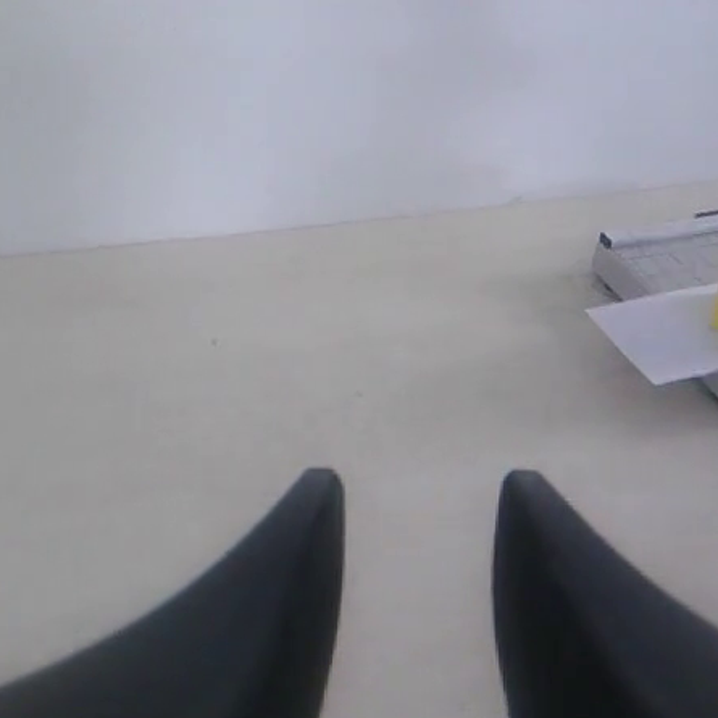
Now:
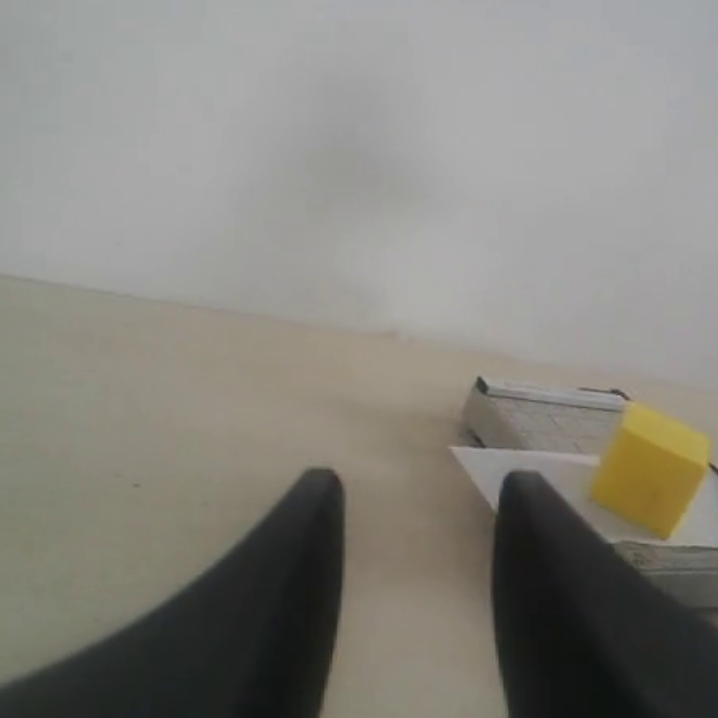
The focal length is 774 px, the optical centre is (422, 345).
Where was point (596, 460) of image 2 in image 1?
[715, 289]
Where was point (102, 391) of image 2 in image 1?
[310, 319]
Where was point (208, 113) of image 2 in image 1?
[327, 64]
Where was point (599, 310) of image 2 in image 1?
[709, 125]
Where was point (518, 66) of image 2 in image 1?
out of view
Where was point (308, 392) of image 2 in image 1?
[460, 279]
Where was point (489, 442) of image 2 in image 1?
[620, 291]
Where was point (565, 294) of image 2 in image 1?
[672, 120]
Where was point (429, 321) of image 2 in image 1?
[548, 180]
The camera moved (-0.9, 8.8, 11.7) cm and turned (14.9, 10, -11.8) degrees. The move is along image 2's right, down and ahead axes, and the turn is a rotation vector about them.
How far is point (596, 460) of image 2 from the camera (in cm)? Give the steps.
Match in image 1: (715, 289)
Lens distortion: small
Corrected for the turn = (715, 289) rotated by (-14.9, -10, 11.8) degrees = (559, 536)
Disparity in y = 536 − 460 = 76 px
Pixels from centre = 536 − 345 = 191 px
Depth = (focal length × move down − pixels from centre × move ahead) / disparity = (774 × 8.8 − 191 × 11.7) / 76 = (6811.2 − 2234.7) / 76 = 4576.5 / 76 = 60.2 cm
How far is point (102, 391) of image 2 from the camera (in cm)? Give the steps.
Match in image 1: (310, 319)
Lens distortion: small
Corrected for the turn = (310, 319) rotated by (-14.9, -10, 11.8) degrees = (150, 487)
Disparity in y = 487 − 391 = 96 px
Pixels from centre = 487 − 345 = 142 px
Depth = (focal length × move down − pixels from centre × move ahead) / disparity = (774 × 8.8 − 142 × 11.7) / 96 = (6811.2 − 1661.4) / 96 = 5149.8 / 96 = 53.6 cm
